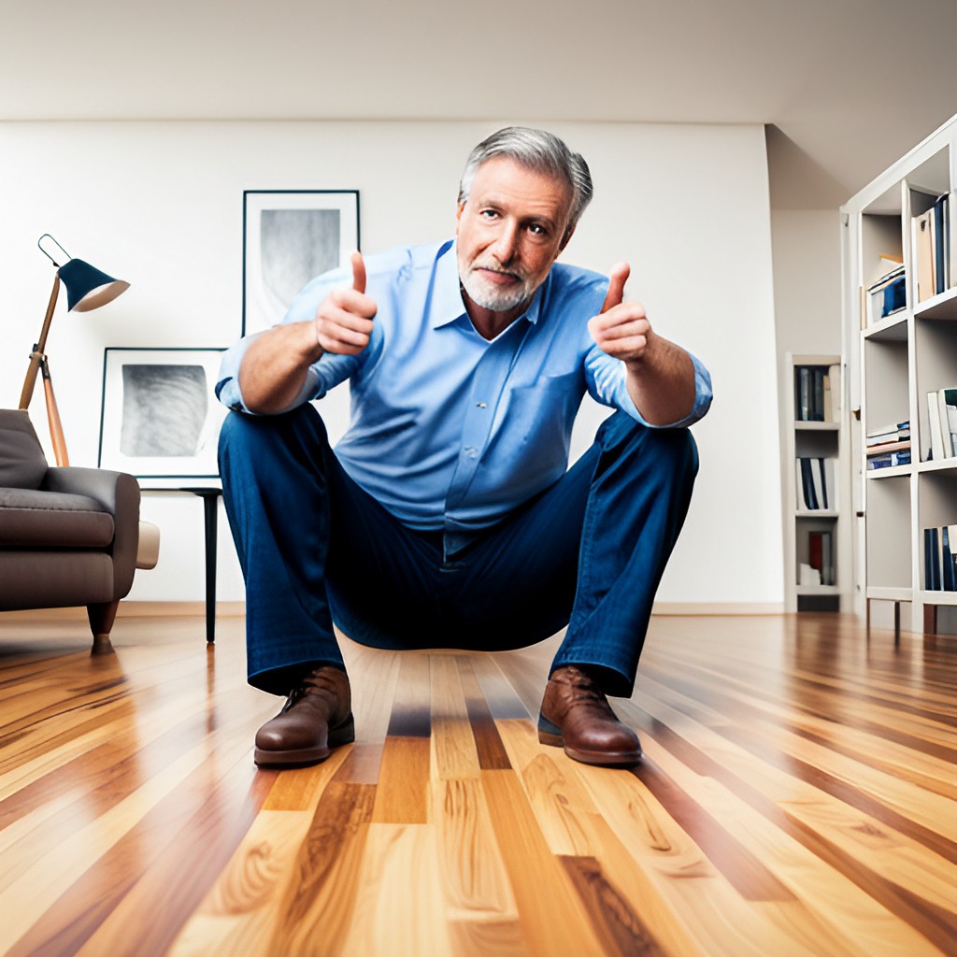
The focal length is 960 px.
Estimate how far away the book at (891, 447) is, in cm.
423.8
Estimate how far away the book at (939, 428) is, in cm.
388.5
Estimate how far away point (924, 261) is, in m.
3.974
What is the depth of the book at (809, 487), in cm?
610.2
